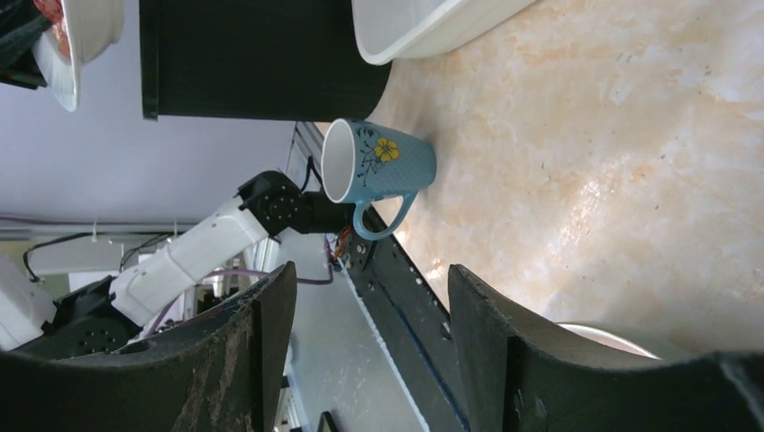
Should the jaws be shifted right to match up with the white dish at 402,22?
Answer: Yes.
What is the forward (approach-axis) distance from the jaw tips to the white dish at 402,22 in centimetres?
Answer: 34.9 centimeters.
